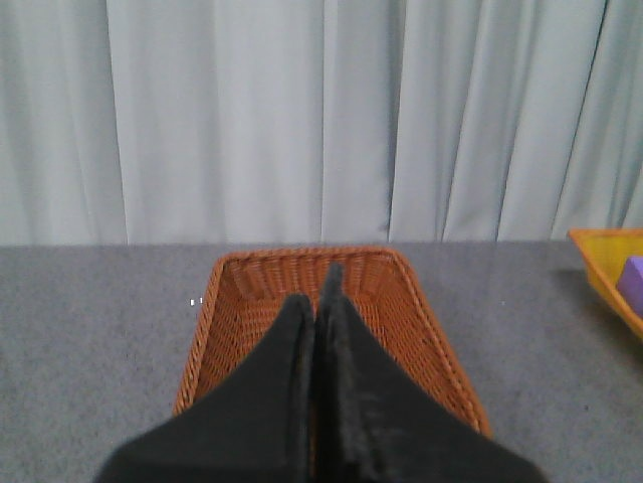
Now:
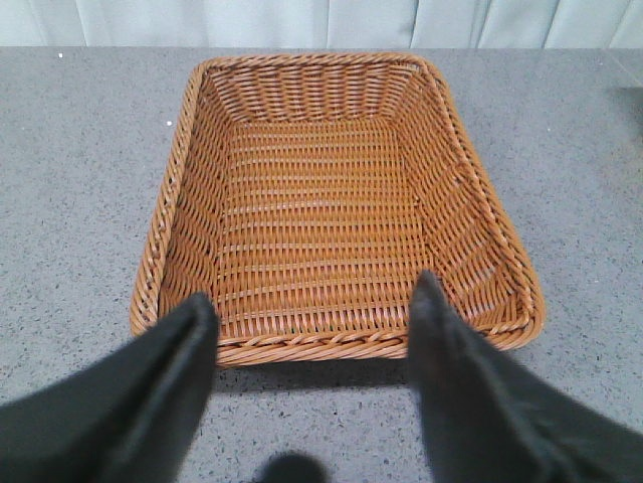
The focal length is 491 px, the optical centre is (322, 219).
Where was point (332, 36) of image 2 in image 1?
[324, 234]
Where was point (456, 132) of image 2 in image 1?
[421, 305]
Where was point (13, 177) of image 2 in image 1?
[63, 347]
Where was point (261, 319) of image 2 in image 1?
hidden
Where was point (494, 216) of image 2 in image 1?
[451, 368]
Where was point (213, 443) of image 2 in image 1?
out of view
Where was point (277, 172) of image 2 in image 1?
hidden
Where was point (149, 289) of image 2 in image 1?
hidden
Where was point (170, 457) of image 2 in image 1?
on the gripper
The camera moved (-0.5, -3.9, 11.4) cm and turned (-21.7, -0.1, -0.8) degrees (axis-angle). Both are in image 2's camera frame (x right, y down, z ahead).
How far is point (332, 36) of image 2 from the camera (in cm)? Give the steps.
Match in image 1: (324, 234)
Lens distortion: small
Without the rotation = (324, 234) rotated by (21.7, 0.1, 0.8) degrees = (326, 41)
Disparity in x = 326 - 332 = -6 px, too small to triangulate
Estimated depth ≈ 65.7 cm
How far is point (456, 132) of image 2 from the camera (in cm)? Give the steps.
Match in image 1: (421, 305)
Lens distortion: small
Without the rotation = (421, 305) rotated by (21.7, 0.1, 0.8) degrees = (423, 118)
Disparity in x = 423 - 456 = -33 px
Pixels from centre = 423 - 322 = 101 px
Depth = (focal length · move right - pixels from centre · move ahead) / disparity = (491 · (-0.5) - 101 · 11.4) / (-33) = (-245.5 - 1151.4) / (-33) = -1396.9 / (-33) = 42.3 cm
